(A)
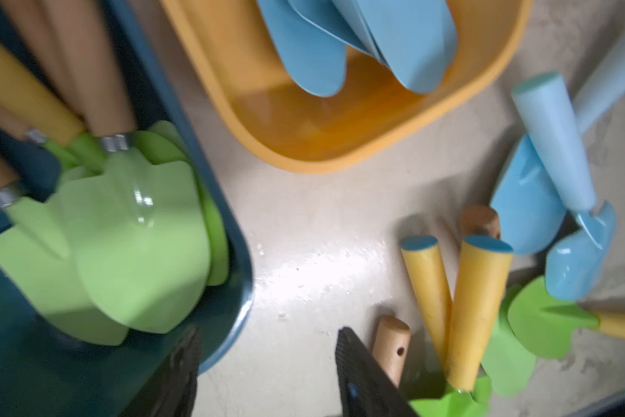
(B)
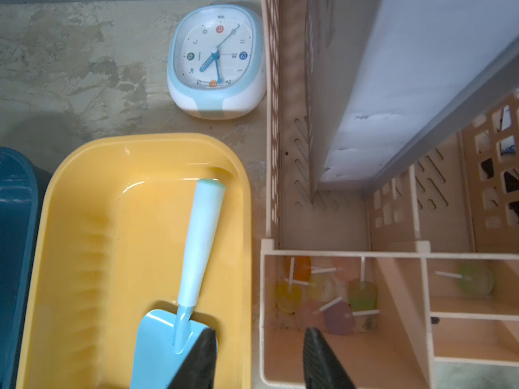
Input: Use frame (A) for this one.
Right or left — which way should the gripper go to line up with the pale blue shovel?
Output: right
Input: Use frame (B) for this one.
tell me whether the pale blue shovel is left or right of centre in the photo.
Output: left
